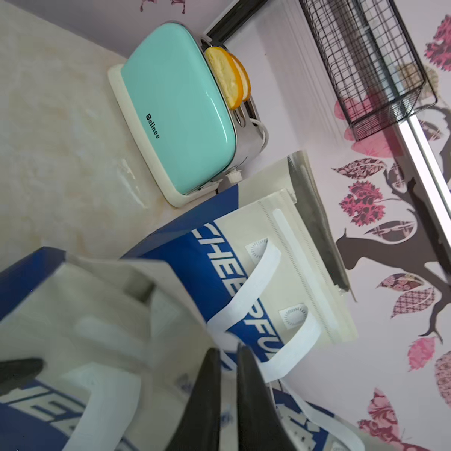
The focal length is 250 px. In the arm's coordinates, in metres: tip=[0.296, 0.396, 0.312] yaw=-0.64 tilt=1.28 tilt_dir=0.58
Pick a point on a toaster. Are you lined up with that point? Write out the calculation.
Toaster: pixel (195, 139)
Where the gripper would land if lowered vertically: (0, 398)
Error right in the picture ≈ 0.083 m
Error up in the picture ≈ 0.340 m
Picture right, in the arm's axes = (cos(yaw), sin(yaw)) = (cos(-0.64), sin(-0.64)) = (0.802, -0.597)
Picture up, in the arm's axes = (-sin(yaw), cos(yaw)) = (0.597, 0.802)
Move = error right × picture right + error up × picture up = 0.083 × (0.802, -0.597) + 0.340 × (0.597, 0.802) = (0.270, 0.223) m
New position = tip + move = (0.296, 0.396) + (0.270, 0.223) = (0.566, 0.619) m
Distance to move = √(0.270² + 0.223²) = 0.350 m
Lined up (within 0.02 m)? 0.350 ≥ 0.02, so no
